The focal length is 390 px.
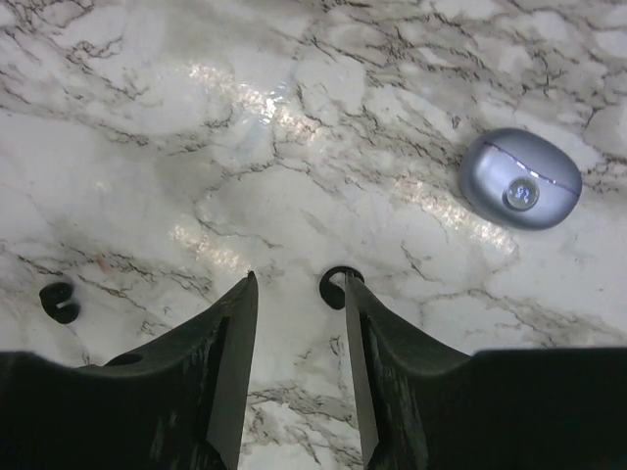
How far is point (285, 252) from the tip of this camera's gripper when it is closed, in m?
0.086

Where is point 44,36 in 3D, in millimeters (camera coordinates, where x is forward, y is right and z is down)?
(224, -160, -118)

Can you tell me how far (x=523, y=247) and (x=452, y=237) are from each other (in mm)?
43

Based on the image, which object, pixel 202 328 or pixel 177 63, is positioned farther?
pixel 177 63

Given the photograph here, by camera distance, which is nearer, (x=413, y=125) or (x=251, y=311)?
(x=251, y=311)

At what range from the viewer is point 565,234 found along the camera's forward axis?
225 mm

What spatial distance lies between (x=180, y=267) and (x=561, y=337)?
0.780 feet

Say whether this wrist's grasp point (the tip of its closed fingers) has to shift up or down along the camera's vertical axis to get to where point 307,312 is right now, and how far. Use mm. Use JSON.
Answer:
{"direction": "down", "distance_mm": 27}

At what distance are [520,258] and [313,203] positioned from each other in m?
0.128

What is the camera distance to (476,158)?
0.664ft

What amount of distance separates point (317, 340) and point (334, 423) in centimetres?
5.7

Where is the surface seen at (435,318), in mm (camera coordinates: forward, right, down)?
(234, 73, 50)

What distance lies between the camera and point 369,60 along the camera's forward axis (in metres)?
0.218

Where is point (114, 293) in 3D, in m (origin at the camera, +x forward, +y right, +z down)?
(0.241, -0.128, 0.035)

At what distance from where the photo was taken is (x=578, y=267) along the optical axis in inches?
8.93

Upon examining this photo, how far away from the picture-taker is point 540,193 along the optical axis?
0.644ft

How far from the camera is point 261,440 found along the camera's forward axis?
24.9cm

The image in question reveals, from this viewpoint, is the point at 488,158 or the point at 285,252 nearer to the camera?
the point at 488,158

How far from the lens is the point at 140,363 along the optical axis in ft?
0.232

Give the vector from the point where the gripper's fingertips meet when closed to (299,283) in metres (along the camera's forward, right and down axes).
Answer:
(0.086, -0.004, 0.009)

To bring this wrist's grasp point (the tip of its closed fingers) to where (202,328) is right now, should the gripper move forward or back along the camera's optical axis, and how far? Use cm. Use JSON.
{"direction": "back", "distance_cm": 5.5}

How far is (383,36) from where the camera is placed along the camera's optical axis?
21.6 centimetres

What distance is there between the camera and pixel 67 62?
22.5 cm

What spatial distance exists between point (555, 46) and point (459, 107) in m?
0.061

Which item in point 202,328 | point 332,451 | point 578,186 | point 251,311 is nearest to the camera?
point 202,328

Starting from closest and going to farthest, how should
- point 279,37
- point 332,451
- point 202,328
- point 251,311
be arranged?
point 202,328, point 251,311, point 279,37, point 332,451

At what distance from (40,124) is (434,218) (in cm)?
24.4
